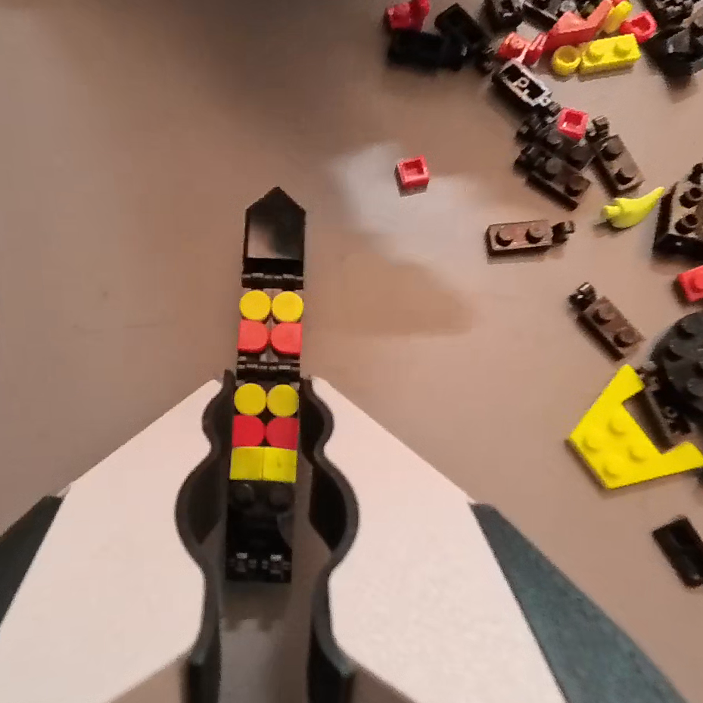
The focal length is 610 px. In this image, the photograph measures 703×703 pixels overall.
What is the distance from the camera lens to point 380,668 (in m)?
0.066

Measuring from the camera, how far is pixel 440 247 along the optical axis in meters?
0.184

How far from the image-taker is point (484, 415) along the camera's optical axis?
0.169m

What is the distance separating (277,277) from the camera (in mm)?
161

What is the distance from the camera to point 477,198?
19.0 centimetres

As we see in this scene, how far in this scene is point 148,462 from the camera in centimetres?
9.6

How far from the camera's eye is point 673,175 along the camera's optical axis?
0.196 metres

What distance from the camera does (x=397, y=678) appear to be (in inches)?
2.56

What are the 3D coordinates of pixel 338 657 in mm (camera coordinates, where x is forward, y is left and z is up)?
(67, 2, -36)

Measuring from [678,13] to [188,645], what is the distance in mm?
223

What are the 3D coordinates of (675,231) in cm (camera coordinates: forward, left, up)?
(18.1, -8.4, 2.9)
